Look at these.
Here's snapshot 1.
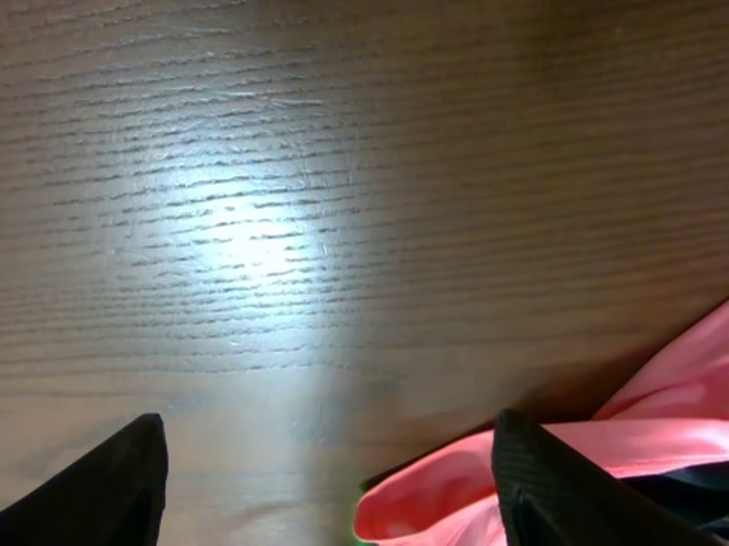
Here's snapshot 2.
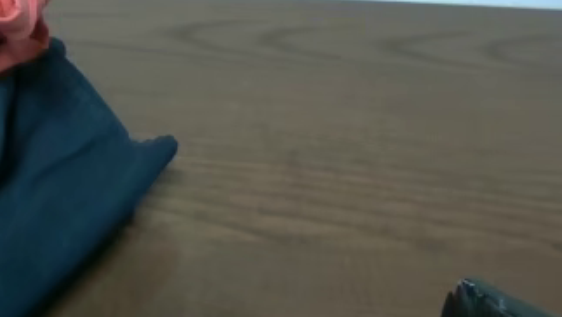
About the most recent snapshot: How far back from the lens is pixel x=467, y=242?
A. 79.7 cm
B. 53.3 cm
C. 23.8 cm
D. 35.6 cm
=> D
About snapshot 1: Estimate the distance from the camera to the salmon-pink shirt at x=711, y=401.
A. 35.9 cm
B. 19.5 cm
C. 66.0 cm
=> B
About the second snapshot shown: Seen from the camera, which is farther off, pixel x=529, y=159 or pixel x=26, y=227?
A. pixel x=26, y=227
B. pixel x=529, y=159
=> B
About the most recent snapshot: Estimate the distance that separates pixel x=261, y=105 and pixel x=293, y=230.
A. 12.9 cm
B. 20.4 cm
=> A
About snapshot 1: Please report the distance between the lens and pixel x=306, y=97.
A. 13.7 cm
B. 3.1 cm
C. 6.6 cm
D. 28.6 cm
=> A
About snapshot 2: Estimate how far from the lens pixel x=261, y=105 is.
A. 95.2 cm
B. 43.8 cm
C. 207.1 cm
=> B
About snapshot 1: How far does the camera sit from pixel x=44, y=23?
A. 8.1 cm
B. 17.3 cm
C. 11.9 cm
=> C
